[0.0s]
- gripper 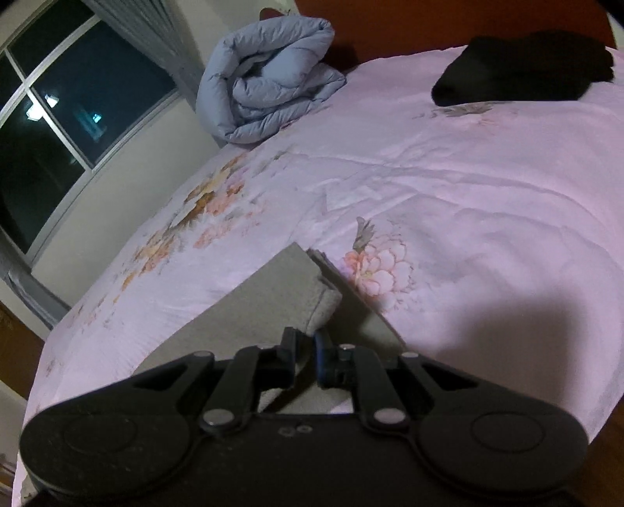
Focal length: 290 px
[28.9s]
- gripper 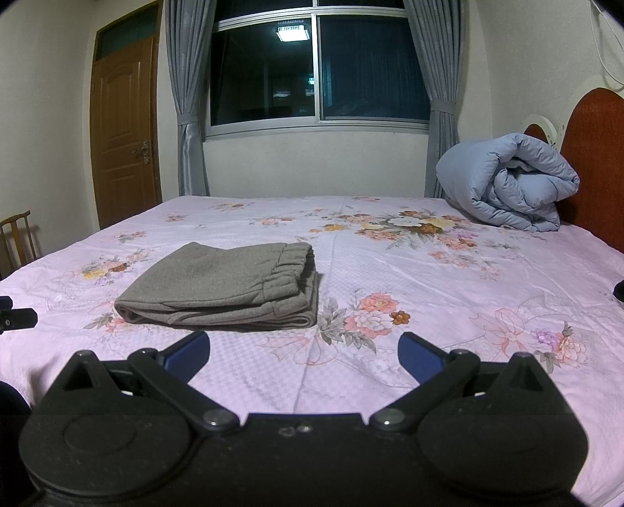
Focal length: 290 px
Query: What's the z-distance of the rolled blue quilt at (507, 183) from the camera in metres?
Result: 0.805
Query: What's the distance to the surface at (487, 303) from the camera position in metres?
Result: 0.418
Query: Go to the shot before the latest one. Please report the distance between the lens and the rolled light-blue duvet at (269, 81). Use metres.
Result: 0.692
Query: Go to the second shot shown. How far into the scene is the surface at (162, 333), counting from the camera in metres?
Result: 0.364
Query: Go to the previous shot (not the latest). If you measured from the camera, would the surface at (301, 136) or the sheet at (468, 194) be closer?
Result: sheet at (468, 194)
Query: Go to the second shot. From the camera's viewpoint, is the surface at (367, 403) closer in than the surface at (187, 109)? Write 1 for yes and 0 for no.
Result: 1
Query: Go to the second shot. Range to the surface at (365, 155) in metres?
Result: 1.845
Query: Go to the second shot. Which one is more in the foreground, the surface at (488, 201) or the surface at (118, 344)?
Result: surface at (118, 344)
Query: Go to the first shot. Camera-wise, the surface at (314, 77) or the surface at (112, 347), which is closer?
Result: surface at (112, 347)
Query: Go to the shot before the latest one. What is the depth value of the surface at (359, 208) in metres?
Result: 0.280
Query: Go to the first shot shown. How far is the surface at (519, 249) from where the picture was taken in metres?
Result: 0.164
